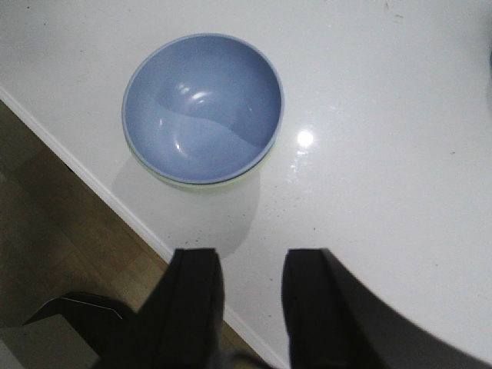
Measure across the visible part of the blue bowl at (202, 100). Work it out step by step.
Actual size ≈ 13.3 cm
Edges: (122, 109), (281, 109)
Apparent size = 281 - 122 = 159 px
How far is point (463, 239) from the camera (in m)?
0.347
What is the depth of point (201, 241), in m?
0.338
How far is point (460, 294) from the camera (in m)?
0.325
